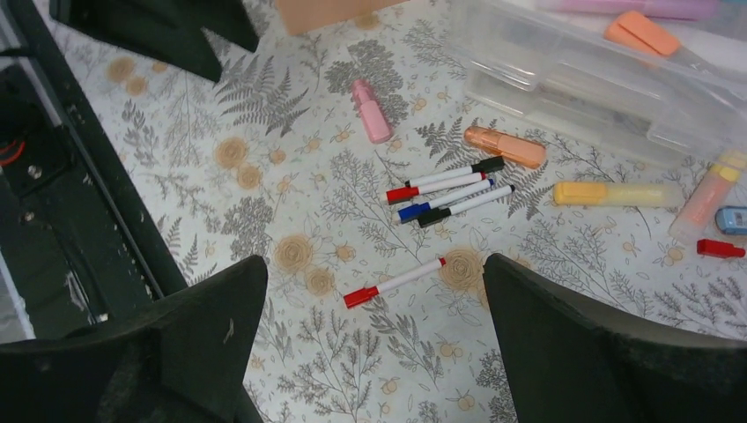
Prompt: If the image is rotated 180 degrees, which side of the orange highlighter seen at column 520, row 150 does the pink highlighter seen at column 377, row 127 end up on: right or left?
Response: right

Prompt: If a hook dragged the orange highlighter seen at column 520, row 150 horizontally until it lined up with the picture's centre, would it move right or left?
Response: left

